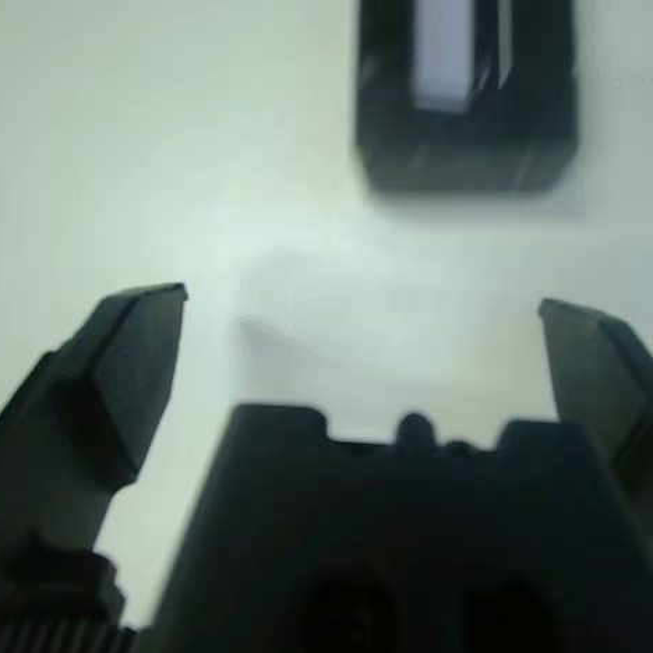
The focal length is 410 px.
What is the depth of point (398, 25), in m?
0.12
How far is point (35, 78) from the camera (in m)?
0.16
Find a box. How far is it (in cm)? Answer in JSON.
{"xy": [463, 141], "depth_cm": 11.4}
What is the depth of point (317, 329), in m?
0.14
